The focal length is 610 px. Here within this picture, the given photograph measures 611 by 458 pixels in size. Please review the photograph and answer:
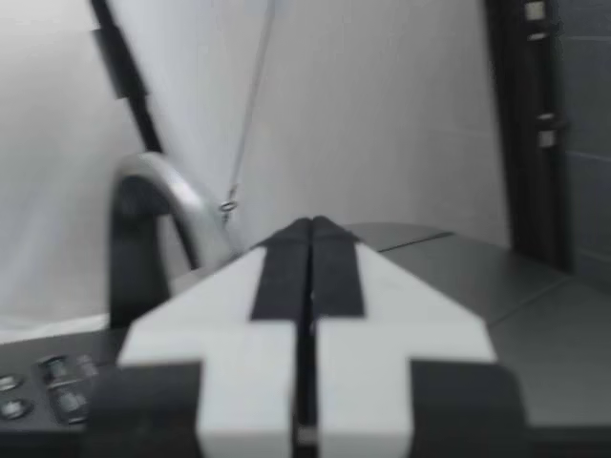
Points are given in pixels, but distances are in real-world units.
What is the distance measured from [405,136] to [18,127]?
546 mm

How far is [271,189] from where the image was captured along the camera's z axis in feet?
1.721

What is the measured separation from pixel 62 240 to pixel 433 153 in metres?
0.604

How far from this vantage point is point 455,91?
0.301 meters

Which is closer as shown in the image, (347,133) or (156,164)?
(156,164)

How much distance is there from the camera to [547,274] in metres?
0.250

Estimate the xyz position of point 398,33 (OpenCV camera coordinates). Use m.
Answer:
(0.050, -0.107, 0.318)

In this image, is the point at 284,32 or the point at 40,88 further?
the point at 40,88

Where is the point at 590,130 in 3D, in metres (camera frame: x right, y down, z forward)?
(0.115, -0.043, 0.243)

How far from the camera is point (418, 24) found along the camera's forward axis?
302mm

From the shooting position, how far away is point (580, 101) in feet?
0.788

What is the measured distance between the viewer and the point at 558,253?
10.54 inches

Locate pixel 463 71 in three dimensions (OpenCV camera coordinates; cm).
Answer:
(7.7, -8.0, 29.1)

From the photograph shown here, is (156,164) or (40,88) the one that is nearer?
(156,164)

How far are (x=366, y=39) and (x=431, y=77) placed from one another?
0.052 meters

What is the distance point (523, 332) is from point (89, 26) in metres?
0.625

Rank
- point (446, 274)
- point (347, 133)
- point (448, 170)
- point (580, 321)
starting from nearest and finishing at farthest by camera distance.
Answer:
point (580, 321) → point (446, 274) → point (448, 170) → point (347, 133)

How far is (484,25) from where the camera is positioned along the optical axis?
24.8cm

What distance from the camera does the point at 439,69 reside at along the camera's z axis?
0.995 feet

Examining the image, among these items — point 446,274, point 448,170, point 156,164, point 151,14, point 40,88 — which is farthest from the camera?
point 40,88

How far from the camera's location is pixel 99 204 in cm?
78.1

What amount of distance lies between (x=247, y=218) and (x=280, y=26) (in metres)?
0.225

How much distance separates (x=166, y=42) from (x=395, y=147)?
0.318 metres
